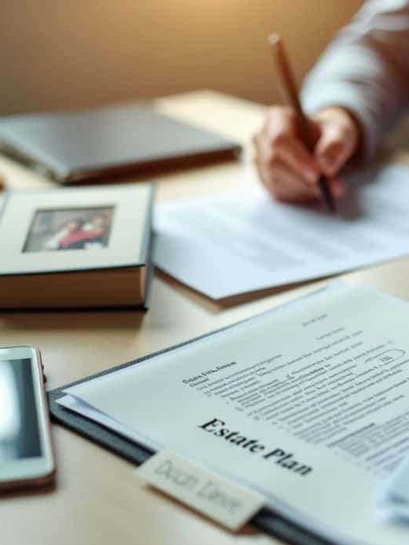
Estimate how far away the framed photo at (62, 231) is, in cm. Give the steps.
Edge pixels: (27, 231), (111, 227)
Actual span: about 7.3 cm
Span in pixels = sqrt((111 - 27)^2 + (231 - 227)^2) = 84 px
Focal length: about 900 px
Distance = focal length * actual span / span in pixels = 900 * 7.3 / 84 = 78.2 cm
